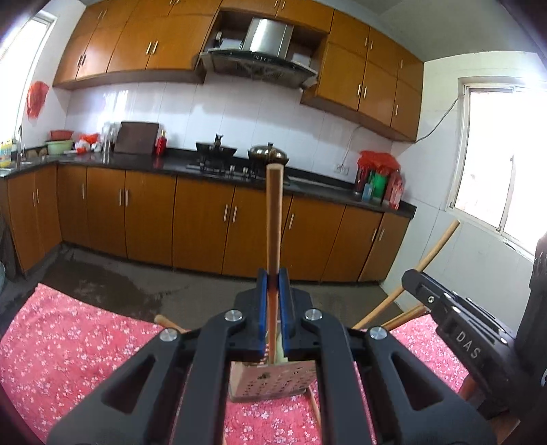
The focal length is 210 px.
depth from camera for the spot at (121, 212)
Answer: 1.19 metres
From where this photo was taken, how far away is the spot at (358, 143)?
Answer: 1.91 metres
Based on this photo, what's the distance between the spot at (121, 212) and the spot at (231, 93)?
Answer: 1.32 metres
